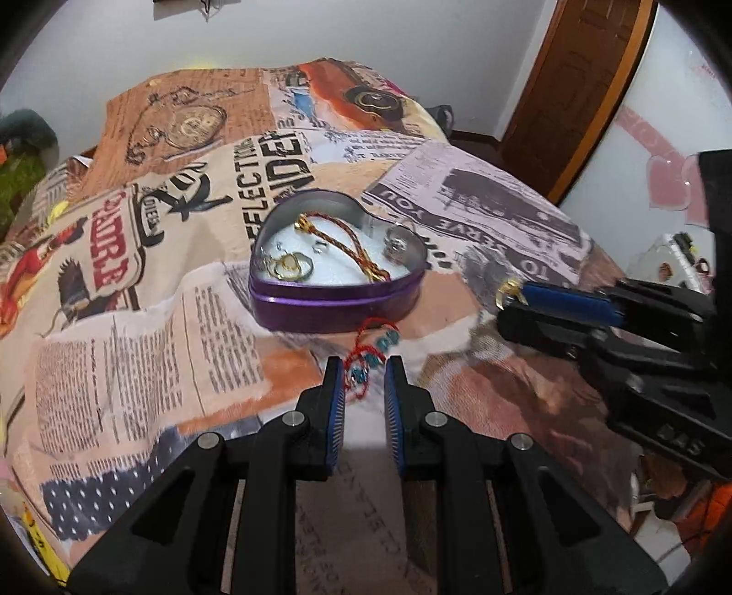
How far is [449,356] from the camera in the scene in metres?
0.153

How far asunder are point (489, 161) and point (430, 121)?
4.691ft

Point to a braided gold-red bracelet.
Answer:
(341, 245)

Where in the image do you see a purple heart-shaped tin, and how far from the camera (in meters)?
(336, 300), 0.130 meters

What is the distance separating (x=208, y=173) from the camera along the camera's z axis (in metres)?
0.217

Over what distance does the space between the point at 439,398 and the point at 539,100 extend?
2.157m

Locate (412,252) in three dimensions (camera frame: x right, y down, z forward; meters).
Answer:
(0.026, -0.025, 0.161)

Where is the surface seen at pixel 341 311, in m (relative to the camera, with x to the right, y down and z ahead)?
(-0.012, 0.008, 0.135)

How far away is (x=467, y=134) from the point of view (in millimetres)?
1790

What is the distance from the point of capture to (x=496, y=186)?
284 millimetres

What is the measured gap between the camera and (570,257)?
221 mm

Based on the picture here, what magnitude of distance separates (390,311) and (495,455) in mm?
96

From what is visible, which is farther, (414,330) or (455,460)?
(414,330)

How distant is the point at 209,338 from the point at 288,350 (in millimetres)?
44

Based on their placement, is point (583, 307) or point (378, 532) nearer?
point (378, 532)

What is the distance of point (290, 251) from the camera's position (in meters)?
0.154

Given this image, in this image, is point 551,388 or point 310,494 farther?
point 551,388

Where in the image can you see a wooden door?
(581, 83)

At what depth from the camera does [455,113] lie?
5.240 feet

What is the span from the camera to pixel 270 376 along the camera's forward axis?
0.408ft
